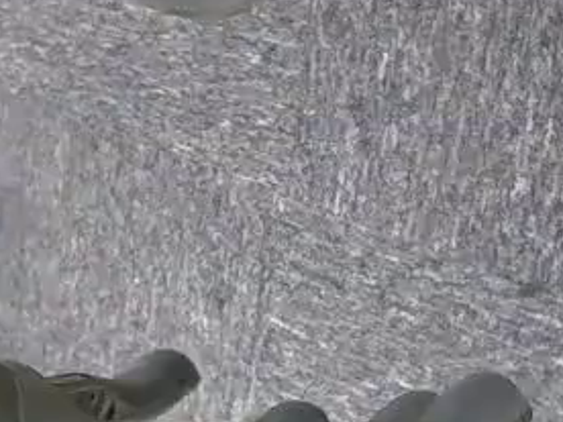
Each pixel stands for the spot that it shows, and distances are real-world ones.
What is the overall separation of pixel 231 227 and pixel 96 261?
0.242 metres

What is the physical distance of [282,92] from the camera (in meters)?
0.841

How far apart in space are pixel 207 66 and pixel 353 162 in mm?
203

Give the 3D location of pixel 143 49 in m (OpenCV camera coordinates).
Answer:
(-0.150, -0.176, 0.959)

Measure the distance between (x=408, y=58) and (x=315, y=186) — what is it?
158 mm

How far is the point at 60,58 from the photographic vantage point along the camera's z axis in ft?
3.471

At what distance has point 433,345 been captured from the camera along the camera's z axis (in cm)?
77.2

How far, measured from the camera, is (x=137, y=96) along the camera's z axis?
98.0 cm

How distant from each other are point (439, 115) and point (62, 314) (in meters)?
0.621

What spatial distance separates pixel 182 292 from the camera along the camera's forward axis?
38.76 inches

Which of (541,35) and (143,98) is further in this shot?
(143,98)

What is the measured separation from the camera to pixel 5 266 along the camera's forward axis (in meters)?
1.216

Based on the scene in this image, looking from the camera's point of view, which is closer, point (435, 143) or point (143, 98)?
point (435, 143)

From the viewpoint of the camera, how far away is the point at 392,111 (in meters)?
0.761

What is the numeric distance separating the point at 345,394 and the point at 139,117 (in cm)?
38.0

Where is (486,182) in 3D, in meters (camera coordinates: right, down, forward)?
(0.166, -0.024, 0.713)

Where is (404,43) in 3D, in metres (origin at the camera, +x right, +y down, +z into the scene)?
(0.104, -0.142, 0.742)

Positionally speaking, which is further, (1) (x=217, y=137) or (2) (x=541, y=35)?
(1) (x=217, y=137)

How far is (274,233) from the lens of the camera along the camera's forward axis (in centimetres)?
87.6

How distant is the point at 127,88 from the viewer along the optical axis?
3.239 feet

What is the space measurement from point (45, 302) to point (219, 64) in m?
0.454
